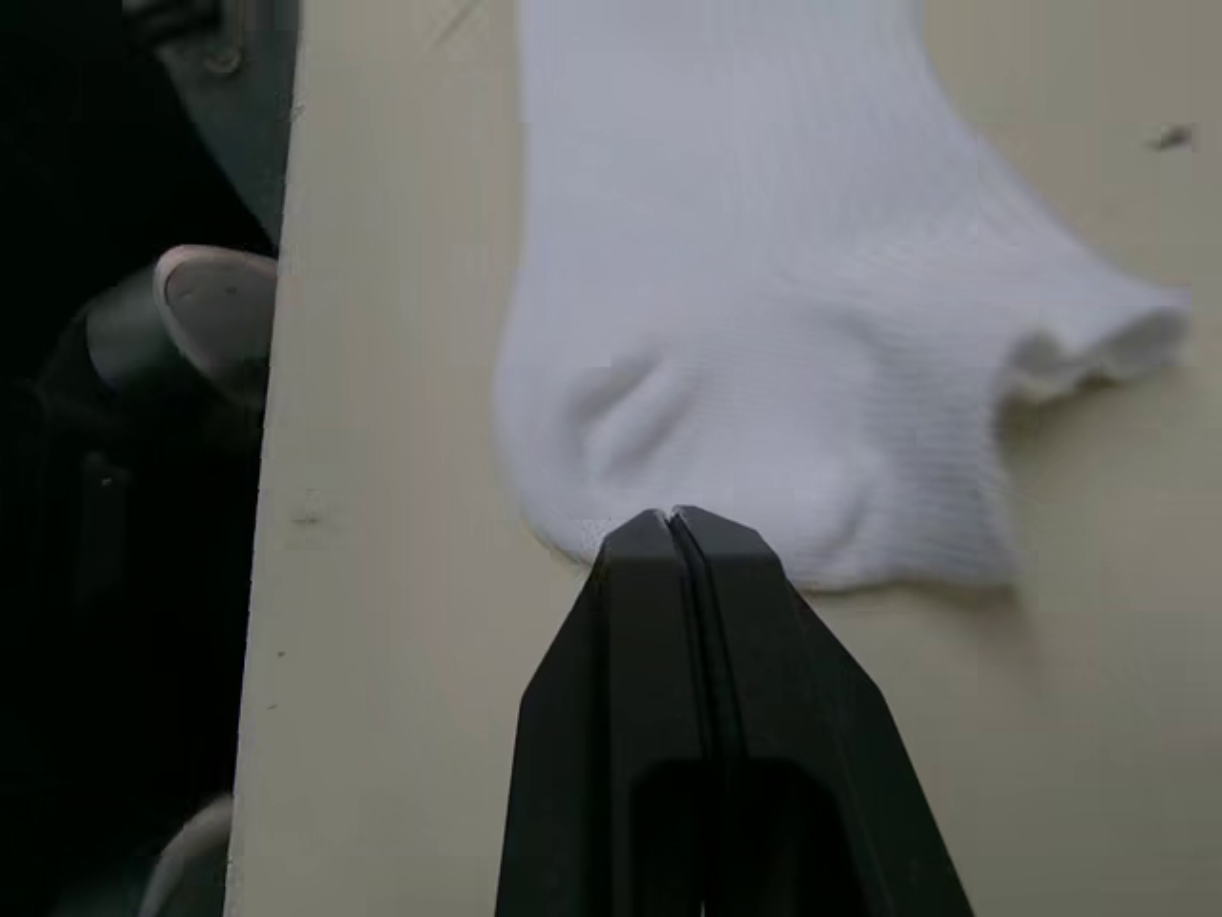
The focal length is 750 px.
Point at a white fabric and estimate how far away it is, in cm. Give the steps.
Position in the image: (791, 285)
Edge pixels: (521, 272), (1184, 313)
Apparent size = √((1184 - 521)² + (313 - 272)²) = 664 px
Actual size ≈ 11.4 cm
Depth = focal length · actual size / apparent size = 750 · 11.4 / 664 = 12.9 cm
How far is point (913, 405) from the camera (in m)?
0.113
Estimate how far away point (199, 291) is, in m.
0.313
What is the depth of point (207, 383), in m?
0.306
